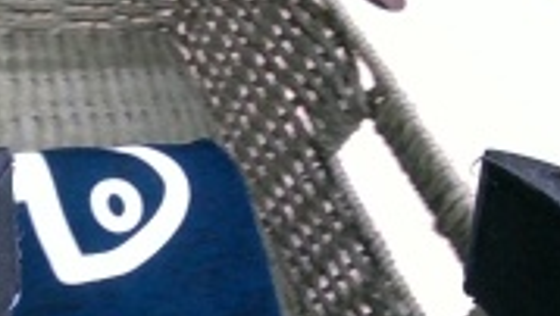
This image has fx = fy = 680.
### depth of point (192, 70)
38.2 cm

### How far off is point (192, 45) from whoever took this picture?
37.7 cm

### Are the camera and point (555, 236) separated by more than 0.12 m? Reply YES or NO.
NO

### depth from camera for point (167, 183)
26.7 cm

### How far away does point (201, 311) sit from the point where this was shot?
24.3 cm

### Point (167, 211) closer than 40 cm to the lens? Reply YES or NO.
YES

